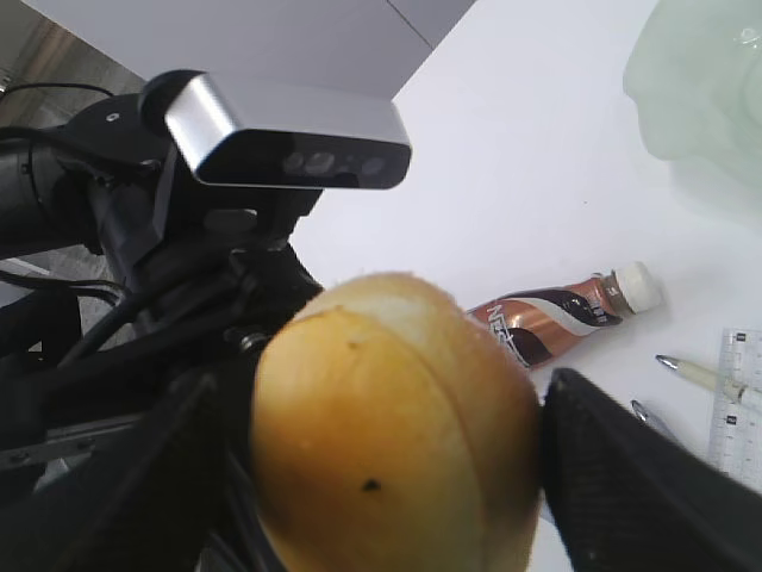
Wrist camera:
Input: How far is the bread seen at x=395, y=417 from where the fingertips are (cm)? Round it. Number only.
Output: 3
